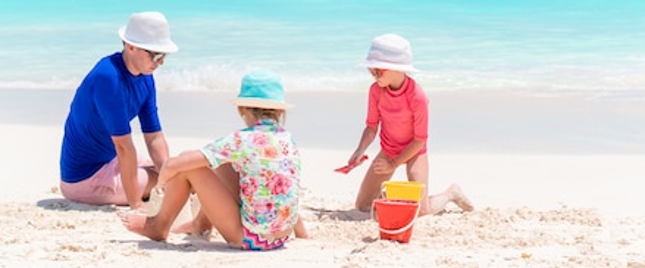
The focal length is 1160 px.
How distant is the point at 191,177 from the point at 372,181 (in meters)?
1.49

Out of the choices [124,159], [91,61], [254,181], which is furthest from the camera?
[91,61]

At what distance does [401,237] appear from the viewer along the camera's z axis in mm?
4765

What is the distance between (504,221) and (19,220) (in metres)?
2.19

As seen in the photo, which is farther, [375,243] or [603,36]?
[603,36]

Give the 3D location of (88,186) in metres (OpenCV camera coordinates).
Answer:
(-1.14, 0.25, 5.71)

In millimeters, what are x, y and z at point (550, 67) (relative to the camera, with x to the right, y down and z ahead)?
(2240, -657, 11329)

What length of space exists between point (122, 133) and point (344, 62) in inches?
260

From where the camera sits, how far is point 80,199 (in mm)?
5768

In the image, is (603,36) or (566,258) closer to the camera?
(566,258)

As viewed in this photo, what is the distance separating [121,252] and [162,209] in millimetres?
294

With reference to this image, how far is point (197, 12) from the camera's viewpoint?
55.6 feet

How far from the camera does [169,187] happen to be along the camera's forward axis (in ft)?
15.1

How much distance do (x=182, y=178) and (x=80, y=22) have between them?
39.2 ft

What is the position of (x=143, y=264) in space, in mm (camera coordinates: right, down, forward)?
(-655, 475, 4282)

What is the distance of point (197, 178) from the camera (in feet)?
14.7

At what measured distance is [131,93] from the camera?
17.9 feet

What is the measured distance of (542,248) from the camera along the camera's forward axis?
187 inches

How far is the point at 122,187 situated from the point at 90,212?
0.80ft

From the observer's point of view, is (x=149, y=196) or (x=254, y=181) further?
(x=149, y=196)

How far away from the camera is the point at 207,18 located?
16146mm

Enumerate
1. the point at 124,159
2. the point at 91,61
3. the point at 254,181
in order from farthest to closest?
the point at 91,61 > the point at 124,159 > the point at 254,181

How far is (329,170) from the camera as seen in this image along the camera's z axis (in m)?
6.72
